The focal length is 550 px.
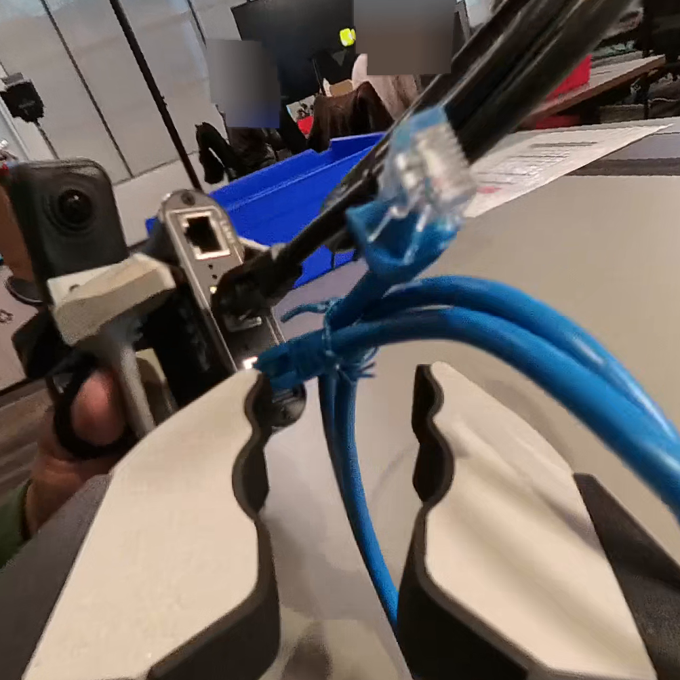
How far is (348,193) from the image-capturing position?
11.1 centimetres

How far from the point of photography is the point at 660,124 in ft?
2.29

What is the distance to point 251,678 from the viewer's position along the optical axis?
0.233ft

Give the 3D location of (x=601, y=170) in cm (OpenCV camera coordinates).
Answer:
(28.8, -17.6, 62.3)

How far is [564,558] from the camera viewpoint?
0.07 meters

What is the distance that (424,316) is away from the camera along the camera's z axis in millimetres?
99

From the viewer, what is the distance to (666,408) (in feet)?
0.83

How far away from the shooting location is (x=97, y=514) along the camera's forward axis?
8.3 centimetres

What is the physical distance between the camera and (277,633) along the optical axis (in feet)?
0.25

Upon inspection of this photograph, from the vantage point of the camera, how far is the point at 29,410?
10.527 ft
